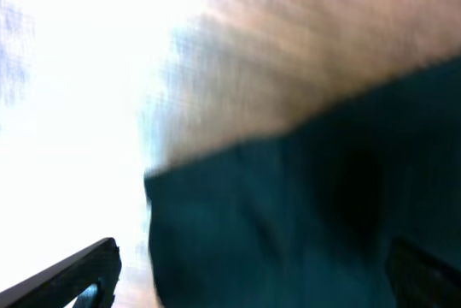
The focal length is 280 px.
### Figure out the distance from the fingertips to the dark fabric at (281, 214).
Distance from the fingertips to the dark fabric: 23 mm.

